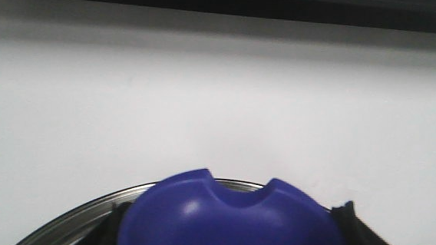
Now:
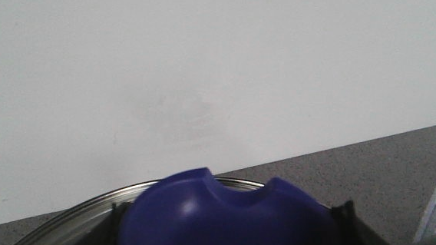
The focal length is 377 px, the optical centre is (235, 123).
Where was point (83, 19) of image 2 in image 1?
[273, 122]
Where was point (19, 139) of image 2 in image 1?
hidden
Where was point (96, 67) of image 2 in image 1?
[273, 157]
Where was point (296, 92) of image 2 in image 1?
[432, 192]
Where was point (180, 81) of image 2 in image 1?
[332, 172]
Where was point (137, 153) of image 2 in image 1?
hidden
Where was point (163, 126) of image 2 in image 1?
hidden
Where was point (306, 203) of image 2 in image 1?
on the gripper
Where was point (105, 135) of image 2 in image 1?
hidden
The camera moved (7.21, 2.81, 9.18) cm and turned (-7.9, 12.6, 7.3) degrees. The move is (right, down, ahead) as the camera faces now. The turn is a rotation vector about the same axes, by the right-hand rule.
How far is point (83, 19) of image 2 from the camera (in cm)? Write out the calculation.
In image 1: (273, 122)
Lens distortion: small
Corrected for the turn = (273, 122) rotated by (7.9, -12.6, -7.3) degrees = (186, 70)
Shift in x = 186 - 83 = 103 px
Pixels from centre = 186 - 235 = -49 px
Depth = (focal length * move right - pixels from centre * move ahead) / shift = (377 * 7.21 - (-49) * 9.18) / 103 = (2718.17 - (-449.82)) / 103 = 3167.99 / 103 = 30.8 cm
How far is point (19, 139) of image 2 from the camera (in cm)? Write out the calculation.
In image 1: hidden, so can't triangulate
Depth by eye ~ 33.4 cm
